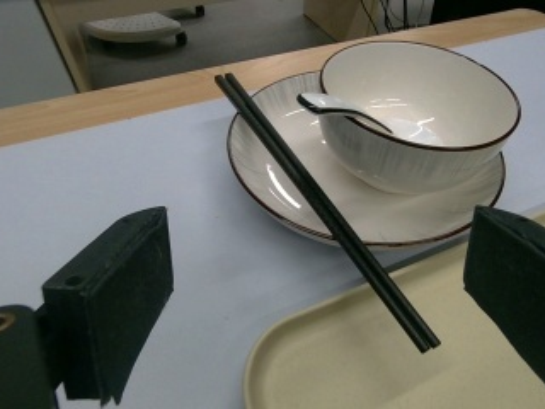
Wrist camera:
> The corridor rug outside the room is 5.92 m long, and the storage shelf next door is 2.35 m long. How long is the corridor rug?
5.92 m
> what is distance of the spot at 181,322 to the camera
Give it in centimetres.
19.4cm
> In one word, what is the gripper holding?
Nothing
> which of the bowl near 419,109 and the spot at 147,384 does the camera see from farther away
the bowl near 419,109
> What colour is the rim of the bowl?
Dark brown
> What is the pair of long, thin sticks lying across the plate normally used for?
Picking up food
